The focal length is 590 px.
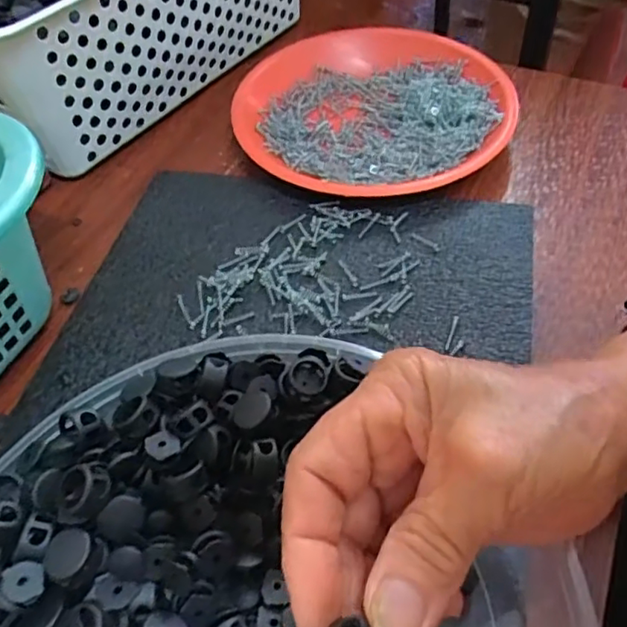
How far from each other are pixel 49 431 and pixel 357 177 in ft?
0.758

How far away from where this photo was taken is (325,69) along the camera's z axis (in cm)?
45.6

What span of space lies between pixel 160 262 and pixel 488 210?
0.202 m

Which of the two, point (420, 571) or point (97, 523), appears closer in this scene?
point (420, 571)

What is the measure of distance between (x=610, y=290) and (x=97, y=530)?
0.285 metres

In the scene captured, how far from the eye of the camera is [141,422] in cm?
24.4

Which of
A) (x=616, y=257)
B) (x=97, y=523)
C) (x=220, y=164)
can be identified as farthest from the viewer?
(x=220, y=164)

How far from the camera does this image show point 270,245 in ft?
1.158

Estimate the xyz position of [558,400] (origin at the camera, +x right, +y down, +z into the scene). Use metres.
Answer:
(0.074, 0.026, 0.173)

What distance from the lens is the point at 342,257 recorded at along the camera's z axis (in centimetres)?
34.7

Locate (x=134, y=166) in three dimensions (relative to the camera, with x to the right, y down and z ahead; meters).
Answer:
(-0.126, -0.105, 0.428)

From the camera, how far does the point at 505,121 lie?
383 mm

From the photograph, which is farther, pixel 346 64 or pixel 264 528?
pixel 346 64

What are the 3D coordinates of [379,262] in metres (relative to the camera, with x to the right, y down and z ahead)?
(0.039, -0.030, 0.343)

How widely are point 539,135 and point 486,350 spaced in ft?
0.669

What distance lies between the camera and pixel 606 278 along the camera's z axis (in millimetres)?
333

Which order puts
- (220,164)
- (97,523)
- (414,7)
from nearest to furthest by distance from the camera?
(97,523), (220,164), (414,7)

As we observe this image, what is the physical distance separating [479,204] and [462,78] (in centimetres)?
12.4

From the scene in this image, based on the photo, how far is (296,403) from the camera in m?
0.258

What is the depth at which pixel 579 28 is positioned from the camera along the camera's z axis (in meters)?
0.758

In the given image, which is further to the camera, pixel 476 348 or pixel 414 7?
pixel 414 7

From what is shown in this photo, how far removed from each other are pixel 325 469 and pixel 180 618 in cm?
9.1

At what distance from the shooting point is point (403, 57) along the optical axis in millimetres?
453
